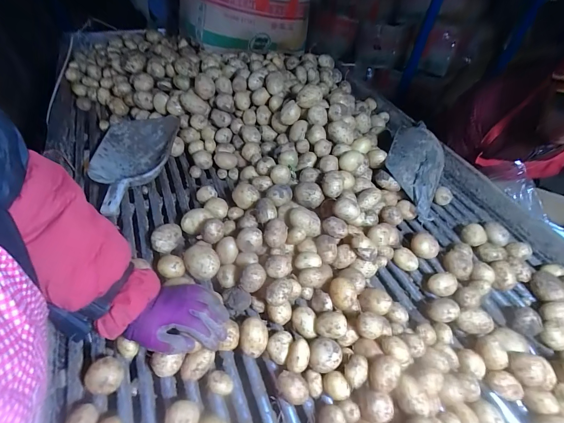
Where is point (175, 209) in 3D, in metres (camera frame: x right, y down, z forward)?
(-0.253, -0.004, 0.668)

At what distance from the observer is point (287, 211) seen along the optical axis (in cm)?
58.9

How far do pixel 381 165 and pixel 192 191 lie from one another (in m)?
0.46

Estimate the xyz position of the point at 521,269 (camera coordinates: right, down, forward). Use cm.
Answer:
(49.7, 12.1, 58.6)

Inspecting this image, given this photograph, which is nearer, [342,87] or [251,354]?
[251,354]

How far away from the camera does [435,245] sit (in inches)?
23.56

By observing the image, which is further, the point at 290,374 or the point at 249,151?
the point at 249,151

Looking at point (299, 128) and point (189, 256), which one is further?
point (299, 128)

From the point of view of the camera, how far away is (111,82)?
3.217 feet

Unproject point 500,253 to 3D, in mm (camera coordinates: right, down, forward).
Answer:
(461, 89, 596)

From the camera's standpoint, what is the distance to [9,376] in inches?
7.04

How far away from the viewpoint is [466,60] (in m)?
2.23

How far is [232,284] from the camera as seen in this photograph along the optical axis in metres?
0.52

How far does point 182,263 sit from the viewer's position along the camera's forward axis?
1.724 ft

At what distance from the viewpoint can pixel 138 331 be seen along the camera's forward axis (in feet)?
1.30

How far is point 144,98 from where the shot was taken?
0.85m

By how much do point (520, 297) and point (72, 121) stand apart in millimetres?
1317

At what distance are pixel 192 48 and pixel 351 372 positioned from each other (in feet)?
3.88

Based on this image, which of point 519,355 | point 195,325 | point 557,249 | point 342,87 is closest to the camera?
point 195,325

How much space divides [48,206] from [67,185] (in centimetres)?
3.6

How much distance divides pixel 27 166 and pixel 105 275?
15.6 cm

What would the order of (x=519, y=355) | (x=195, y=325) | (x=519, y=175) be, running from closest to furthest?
1. (x=195, y=325)
2. (x=519, y=355)
3. (x=519, y=175)

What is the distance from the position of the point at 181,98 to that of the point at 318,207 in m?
0.50
